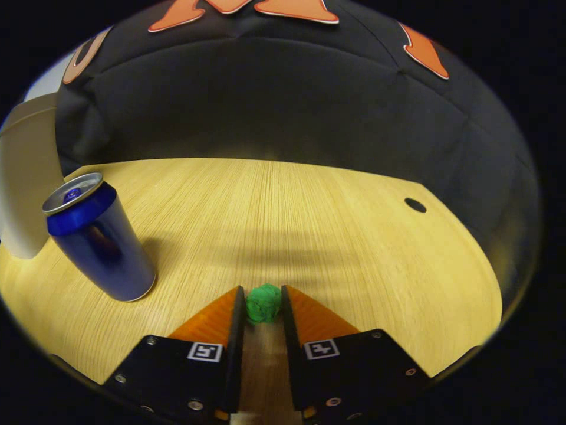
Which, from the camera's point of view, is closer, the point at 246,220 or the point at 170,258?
the point at 170,258

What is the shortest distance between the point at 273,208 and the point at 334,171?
0.282 metres

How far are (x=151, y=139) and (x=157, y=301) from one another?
550mm

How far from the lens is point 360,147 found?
0.492 meters

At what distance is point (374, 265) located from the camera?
0.808 ft

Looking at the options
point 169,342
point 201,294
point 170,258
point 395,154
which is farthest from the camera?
point 395,154

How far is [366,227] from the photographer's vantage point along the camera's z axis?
32.0 centimetres

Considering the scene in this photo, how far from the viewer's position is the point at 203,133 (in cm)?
46.5

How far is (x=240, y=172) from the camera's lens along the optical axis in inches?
17.66

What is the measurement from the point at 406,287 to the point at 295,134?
0.452m

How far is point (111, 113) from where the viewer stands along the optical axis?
1.141ft

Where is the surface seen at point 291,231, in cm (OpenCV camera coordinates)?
(1.3, 3.1, 28.3)

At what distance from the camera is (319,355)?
60 mm

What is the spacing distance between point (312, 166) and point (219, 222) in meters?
0.352

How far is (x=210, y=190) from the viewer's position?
1.183 ft

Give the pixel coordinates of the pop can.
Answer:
(99, 242)

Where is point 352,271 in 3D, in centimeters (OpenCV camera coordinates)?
(9.4, 8.4, 23.3)

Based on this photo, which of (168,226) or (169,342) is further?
(168,226)

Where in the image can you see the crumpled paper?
(264,303)
